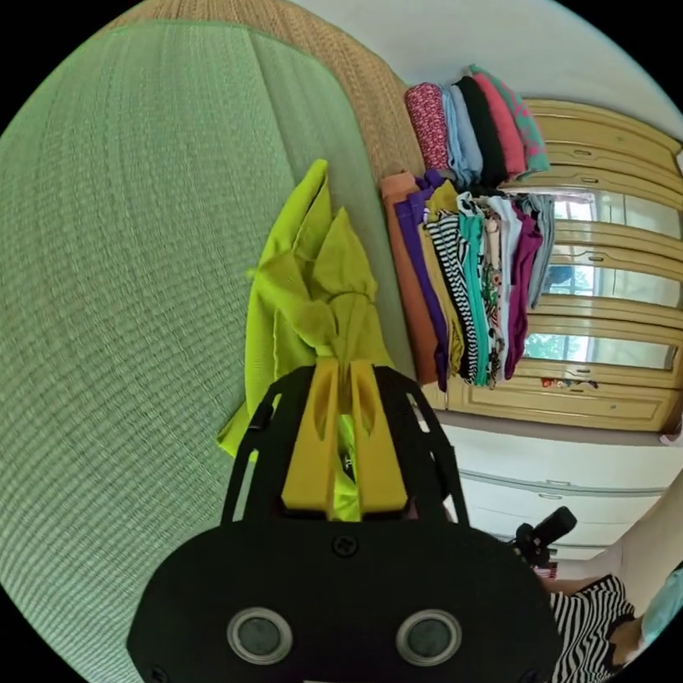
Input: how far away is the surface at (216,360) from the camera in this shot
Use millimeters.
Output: About 172 millimeters from the camera.
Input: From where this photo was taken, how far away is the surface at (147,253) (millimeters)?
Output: Approximately 126 millimeters.
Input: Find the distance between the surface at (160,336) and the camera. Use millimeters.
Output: Maybe 137 millimeters.
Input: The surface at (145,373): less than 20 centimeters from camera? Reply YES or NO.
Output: YES.
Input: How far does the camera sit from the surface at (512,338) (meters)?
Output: The surface at (512,338) sits about 0.41 meters away.
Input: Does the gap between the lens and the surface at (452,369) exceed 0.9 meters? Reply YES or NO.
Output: NO.
